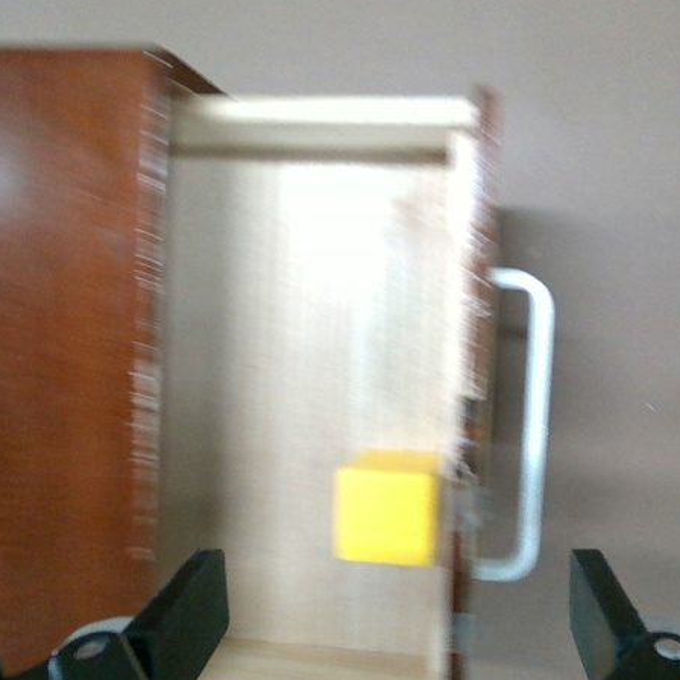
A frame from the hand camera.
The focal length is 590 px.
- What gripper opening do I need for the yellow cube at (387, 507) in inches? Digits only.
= 1.8
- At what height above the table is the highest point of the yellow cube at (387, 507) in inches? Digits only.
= 7.6
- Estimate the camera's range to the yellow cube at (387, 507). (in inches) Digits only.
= 10.5
